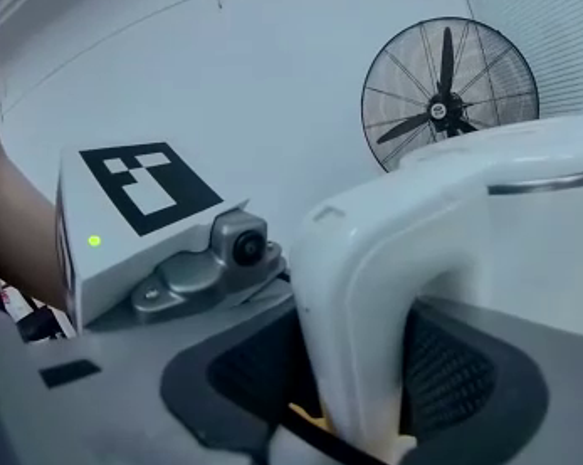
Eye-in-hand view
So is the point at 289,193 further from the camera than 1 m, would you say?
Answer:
yes
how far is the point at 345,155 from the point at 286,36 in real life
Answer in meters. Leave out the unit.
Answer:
0.77
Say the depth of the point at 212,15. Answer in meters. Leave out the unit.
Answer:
1.17
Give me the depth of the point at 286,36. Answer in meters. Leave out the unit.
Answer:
1.16
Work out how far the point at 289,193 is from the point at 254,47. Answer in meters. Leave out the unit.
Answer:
0.86
